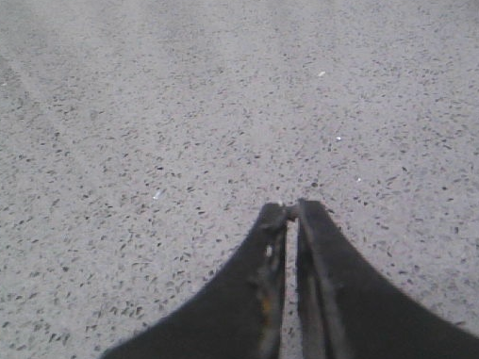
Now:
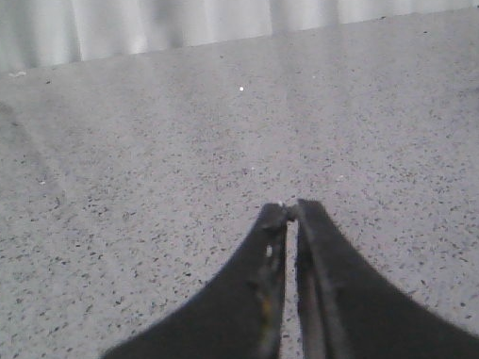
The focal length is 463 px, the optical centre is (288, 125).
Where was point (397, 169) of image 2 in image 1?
[382, 63]
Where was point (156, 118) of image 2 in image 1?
[125, 19]
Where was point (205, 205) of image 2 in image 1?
[178, 103]
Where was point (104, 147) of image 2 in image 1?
[69, 49]
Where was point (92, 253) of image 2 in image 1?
[58, 151]
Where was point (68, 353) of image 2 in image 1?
[34, 245]
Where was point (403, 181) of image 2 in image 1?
[388, 76]
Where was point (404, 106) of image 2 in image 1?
[390, 2]
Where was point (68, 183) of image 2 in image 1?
[31, 84]
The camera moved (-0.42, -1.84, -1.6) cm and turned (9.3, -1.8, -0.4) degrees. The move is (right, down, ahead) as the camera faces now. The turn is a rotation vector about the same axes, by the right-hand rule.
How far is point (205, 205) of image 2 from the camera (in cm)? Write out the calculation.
Same point in image 1: (178, 103)
Lens distortion: small
With the camera's turn undone = (178, 103) rotated by (-9.3, 1.8, 0.4) degrees = (193, 178)
Disparity in y = 178 - 205 = -27 px
Pixels from centre = 178 - 125 = 53 px
Depth = (focal length * move down - pixels from centre * move ahead) / disparity = (463 * (-1.84) - 53 * (-1.6)) / (-27) = (-851.92 - (-84.8)) / (-27) = -767.12 / (-27) = 28.4 cm
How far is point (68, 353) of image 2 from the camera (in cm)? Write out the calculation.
Same point in image 1: (34, 245)
Lens distortion: small
With the camera's turn undone = (34, 245) rotated by (-9.3, 1.8, 0.4) degrees = (38, 325)
Disparity in x = 38 - 68 = -30 px
Pixels from centre = 38 - 288 = -250 px
Depth = (focal length * move right - pixels from centre * move ahead) / disparity = (463 * (-0.42) - (-250) * (-1.6)) / (-30) = (-194.46 - 400) / (-30) = -594.46 / (-30) = 19.8 cm
